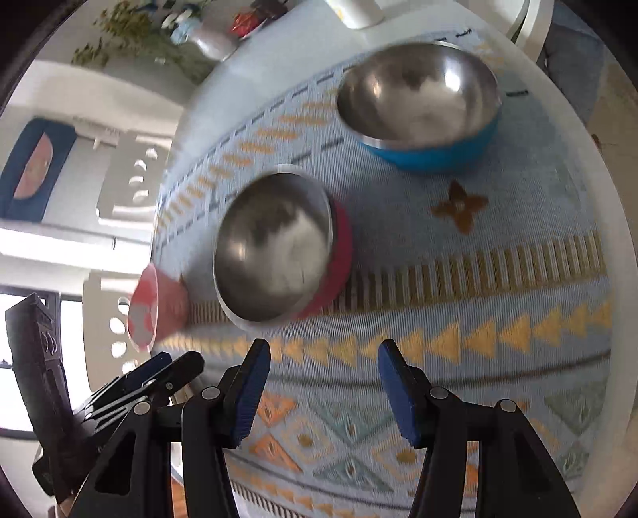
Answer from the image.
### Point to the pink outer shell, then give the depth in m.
[275, 247], 0.210 m

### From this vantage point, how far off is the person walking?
This image doesn't seem to have a person walking in it.

